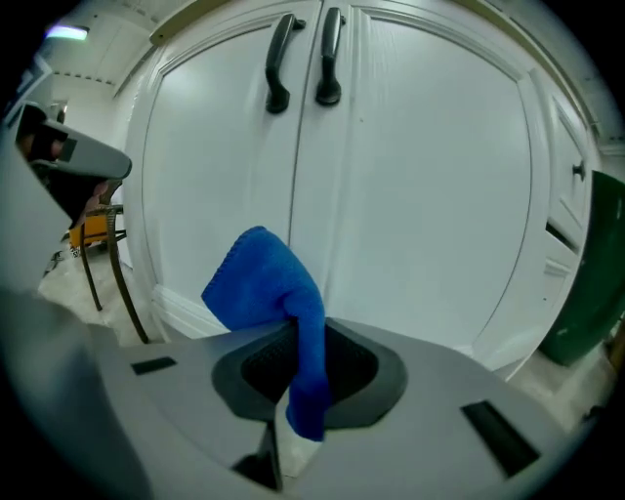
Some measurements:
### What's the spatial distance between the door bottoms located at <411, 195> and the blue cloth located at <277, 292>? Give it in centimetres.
11.6 cm

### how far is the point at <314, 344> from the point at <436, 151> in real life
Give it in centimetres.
16.0 cm

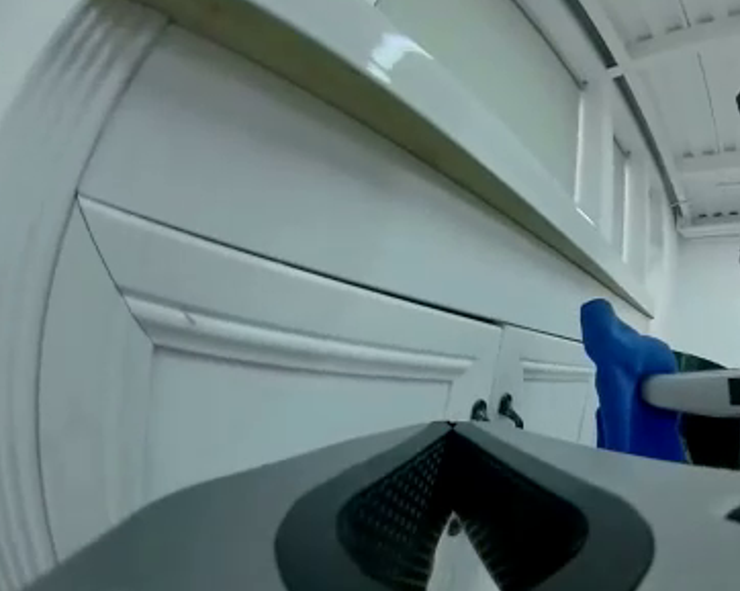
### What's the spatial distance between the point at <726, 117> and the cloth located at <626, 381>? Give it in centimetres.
349.0 cm

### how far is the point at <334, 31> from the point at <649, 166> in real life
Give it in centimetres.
358.1 cm

